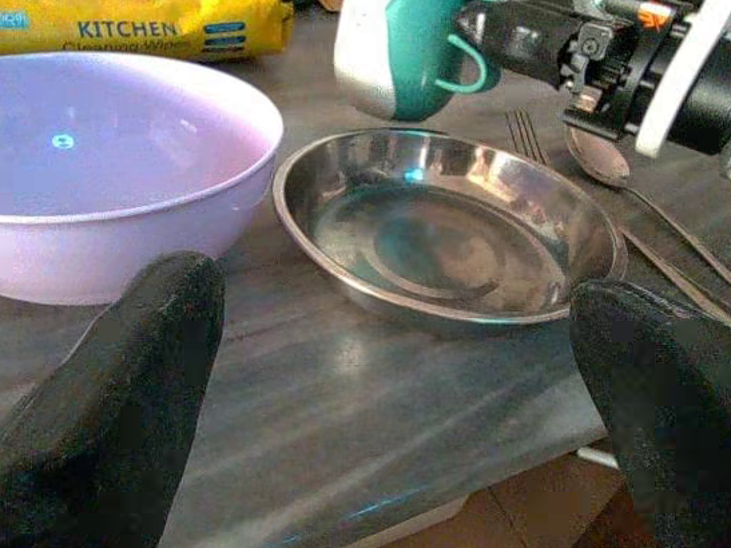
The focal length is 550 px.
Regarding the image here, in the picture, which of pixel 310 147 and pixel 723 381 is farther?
pixel 310 147

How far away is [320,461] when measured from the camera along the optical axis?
0.169 metres

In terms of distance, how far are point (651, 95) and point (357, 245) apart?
5.55 inches

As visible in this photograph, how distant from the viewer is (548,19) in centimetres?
23.4

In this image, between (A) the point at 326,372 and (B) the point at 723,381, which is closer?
(B) the point at 723,381

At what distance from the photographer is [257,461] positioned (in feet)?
0.543

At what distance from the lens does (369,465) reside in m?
0.171

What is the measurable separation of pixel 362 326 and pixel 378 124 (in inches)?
8.03

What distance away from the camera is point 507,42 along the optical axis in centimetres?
24.6

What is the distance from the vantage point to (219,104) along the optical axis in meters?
0.242

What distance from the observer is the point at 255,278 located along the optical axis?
229 millimetres

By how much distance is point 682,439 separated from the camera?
0.071 meters

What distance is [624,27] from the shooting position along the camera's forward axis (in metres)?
0.220

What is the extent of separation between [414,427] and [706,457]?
12.4cm

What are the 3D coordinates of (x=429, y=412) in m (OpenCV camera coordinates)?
(0.022, 0.048, 0.190)

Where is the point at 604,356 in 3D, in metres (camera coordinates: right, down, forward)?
(0.040, 0.014, 0.091)

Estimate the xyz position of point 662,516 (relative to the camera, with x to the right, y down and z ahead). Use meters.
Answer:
(0.041, 0.033, 0.076)

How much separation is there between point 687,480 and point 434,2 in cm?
25.6

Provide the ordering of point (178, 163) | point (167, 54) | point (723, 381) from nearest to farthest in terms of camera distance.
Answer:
point (723, 381)
point (178, 163)
point (167, 54)

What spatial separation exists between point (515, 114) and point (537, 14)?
0.201 m

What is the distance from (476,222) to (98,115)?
0.622ft

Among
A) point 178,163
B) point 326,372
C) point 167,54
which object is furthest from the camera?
point 167,54
